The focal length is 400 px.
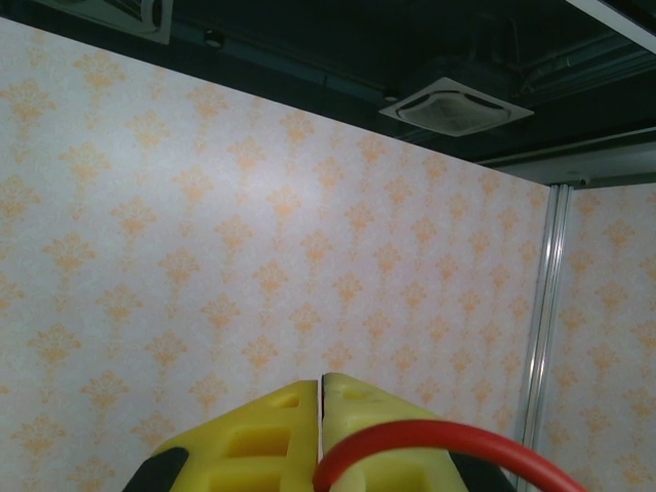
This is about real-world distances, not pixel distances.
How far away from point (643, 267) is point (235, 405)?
2.542 feet

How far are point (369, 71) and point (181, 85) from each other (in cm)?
332.7

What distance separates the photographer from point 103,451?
56.3 cm

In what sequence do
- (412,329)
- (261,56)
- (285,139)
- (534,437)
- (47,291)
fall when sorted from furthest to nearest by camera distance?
1. (261,56)
2. (534,437)
3. (412,329)
4. (285,139)
5. (47,291)

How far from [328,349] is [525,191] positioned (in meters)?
0.55

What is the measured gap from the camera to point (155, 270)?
0.58 meters

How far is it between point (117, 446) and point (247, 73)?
323.8 cm

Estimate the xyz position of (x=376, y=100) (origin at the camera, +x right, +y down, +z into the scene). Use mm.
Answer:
(499, -1358, 3740)

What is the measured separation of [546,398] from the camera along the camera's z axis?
34.46 inches

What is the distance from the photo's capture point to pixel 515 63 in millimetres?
3111

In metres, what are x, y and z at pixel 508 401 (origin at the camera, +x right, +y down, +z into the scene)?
(0.413, 0.343, 0.888)

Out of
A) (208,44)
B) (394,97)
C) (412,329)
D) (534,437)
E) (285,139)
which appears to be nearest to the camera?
(285,139)

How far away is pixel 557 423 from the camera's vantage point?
2.780ft

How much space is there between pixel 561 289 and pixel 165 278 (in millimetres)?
809

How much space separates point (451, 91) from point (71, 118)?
3069 mm

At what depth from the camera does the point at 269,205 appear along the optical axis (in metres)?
0.65

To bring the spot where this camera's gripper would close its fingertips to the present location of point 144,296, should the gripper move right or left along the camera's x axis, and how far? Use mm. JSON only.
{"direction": "left", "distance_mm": 258}

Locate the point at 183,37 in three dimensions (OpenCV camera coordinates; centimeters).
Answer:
(-106.8, -161.0, 307.3)

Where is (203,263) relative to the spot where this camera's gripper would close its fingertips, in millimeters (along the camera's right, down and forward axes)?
(-182, -9, 515)

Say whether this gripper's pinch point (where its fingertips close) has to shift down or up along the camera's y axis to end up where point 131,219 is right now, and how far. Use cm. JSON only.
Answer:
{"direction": "up", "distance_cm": 7.3}

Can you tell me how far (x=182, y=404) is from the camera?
0.60 meters

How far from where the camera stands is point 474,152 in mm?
3958

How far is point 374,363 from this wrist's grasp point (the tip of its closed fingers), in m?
0.68

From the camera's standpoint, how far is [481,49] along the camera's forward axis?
3.00 m

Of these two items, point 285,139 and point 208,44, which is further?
point 208,44

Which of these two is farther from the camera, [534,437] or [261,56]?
[261,56]

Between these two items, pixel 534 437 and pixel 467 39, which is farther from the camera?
pixel 467 39
